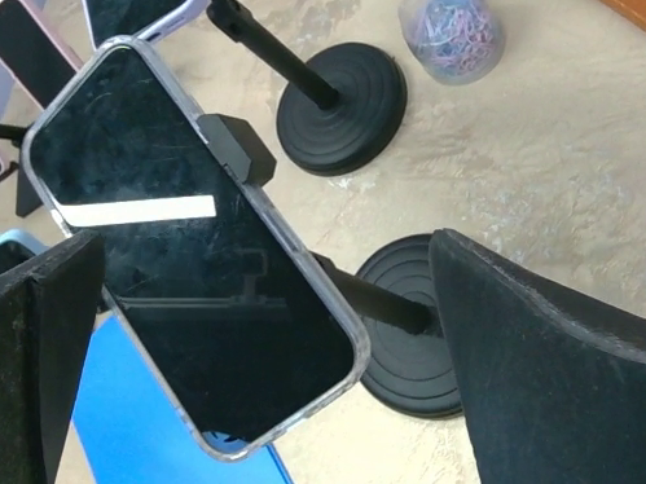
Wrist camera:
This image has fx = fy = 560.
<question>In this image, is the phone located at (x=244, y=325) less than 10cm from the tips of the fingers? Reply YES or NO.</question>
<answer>YES</answer>
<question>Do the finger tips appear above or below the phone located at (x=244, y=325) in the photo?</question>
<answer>above</answer>
